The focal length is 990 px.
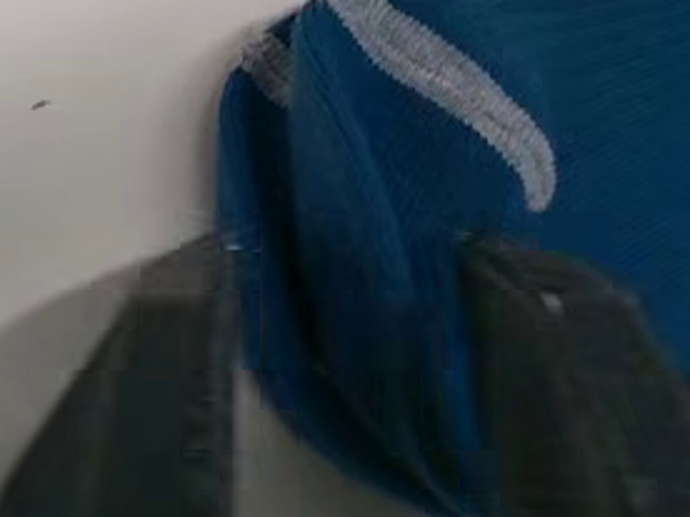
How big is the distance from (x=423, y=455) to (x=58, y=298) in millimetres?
42

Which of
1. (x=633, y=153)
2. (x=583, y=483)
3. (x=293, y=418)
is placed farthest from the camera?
(x=633, y=153)

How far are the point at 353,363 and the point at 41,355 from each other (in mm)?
33

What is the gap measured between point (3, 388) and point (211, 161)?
0.126 feet

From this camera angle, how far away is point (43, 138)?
112 mm

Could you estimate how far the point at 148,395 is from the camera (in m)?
0.070

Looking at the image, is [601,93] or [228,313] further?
[601,93]

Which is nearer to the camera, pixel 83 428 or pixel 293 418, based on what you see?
pixel 83 428

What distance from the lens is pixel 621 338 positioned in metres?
0.076

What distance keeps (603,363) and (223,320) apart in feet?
0.094

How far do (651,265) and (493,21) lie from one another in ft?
0.131

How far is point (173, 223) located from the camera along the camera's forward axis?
0.384 feet

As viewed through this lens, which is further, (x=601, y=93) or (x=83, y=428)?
(x=601, y=93)

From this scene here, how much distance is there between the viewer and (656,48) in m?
0.156

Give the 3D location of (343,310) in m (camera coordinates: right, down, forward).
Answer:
(0.000, 0.005, 0.103)

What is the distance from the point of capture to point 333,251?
10.3 cm

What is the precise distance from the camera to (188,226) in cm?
11.8

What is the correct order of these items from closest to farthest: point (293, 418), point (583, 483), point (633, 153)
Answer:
point (583, 483), point (293, 418), point (633, 153)

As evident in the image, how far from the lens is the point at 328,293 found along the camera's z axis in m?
0.104

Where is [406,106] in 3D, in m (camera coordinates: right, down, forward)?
(0.007, -0.017, 0.108)

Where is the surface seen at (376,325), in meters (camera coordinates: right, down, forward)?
(0.003, 0.007, 0.100)

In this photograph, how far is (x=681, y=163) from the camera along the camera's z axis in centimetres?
14.9
